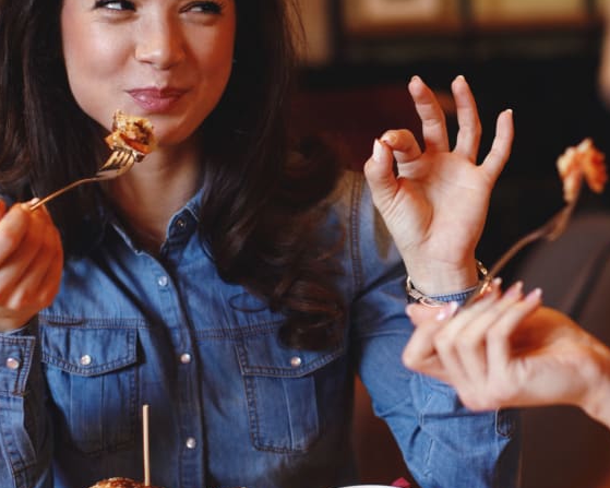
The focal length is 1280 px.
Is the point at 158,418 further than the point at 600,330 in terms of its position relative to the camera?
No

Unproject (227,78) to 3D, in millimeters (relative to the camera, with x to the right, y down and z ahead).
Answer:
(-103, -222, 1714)

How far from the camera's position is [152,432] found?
1.70 metres

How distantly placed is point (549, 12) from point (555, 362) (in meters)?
5.46

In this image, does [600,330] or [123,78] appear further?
[600,330]

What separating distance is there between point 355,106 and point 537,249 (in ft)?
2.57

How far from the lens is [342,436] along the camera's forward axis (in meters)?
1.82

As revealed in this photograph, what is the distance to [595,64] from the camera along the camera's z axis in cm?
608

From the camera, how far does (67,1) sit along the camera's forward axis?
1.70m

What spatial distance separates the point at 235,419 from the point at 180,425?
0.24ft

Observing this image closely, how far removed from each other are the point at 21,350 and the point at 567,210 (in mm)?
682

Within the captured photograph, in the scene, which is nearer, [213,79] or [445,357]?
[445,357]

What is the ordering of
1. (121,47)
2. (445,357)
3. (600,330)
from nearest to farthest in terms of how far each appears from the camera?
(445,357) < (121,47) < (600,330)

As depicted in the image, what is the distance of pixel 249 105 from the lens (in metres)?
1.85

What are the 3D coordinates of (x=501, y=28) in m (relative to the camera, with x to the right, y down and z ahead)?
(0.97, -1.06, 6.26)

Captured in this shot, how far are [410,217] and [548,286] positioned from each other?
1.24 meters

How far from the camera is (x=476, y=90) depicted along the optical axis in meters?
5.86

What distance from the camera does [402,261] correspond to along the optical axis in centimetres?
180

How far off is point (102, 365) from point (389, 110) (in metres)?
2.00

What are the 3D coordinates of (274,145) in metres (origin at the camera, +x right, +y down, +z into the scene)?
(-0.04, -0.14, 1.82)

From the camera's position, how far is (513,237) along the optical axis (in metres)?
5.29

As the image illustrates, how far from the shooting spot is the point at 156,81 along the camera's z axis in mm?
1624

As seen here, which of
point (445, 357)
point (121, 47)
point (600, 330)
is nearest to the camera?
point (445, 357)
